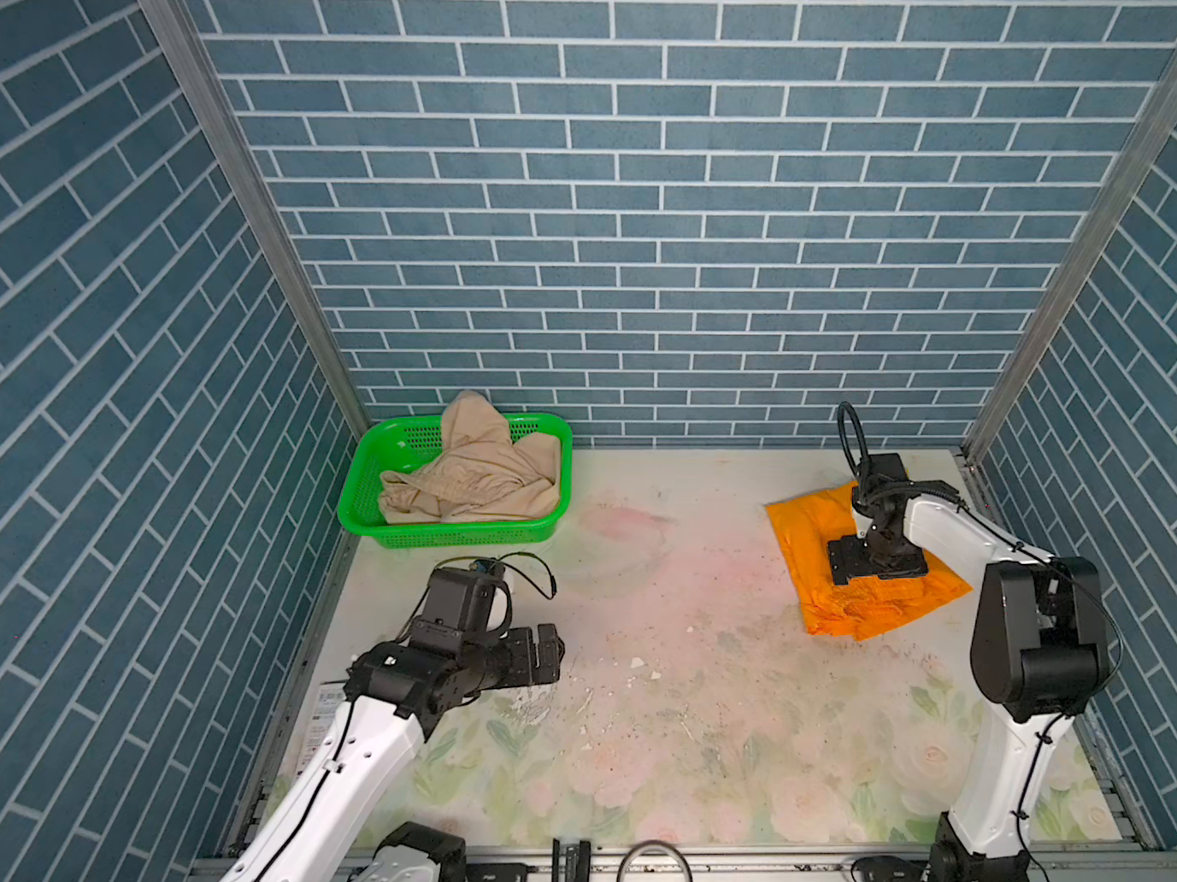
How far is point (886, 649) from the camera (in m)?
0.974
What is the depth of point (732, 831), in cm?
80.4
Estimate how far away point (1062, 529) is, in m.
1.019
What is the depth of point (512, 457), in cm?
116.6
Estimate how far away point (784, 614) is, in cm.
100.9
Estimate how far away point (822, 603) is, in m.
0.989
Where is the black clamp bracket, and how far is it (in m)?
(573, 860), 0.762 m
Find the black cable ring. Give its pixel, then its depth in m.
(648, 844), 0.782 m
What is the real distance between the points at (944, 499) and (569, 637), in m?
0.583
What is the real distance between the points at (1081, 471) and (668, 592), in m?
0.675
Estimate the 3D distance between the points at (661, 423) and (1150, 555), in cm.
79.6
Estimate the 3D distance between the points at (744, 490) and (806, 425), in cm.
19.4
